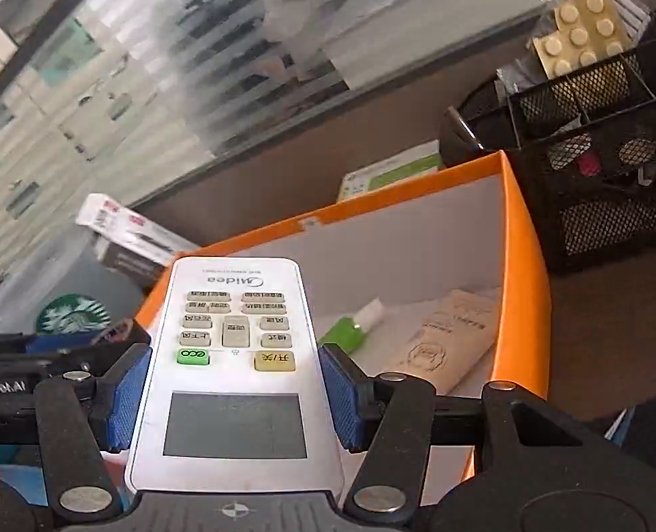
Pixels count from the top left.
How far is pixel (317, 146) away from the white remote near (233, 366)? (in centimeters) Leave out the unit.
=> 34.1
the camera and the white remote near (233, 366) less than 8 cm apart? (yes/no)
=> No.
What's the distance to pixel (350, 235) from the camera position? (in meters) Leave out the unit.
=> 0.348
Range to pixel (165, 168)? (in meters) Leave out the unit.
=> 0.498
